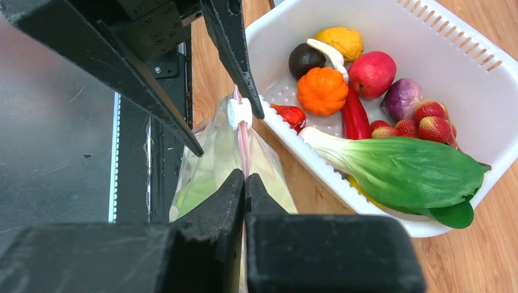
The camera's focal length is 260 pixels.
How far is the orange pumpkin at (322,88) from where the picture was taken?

40.3 centimetres

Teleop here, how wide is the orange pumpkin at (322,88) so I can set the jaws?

7.8 centimetres

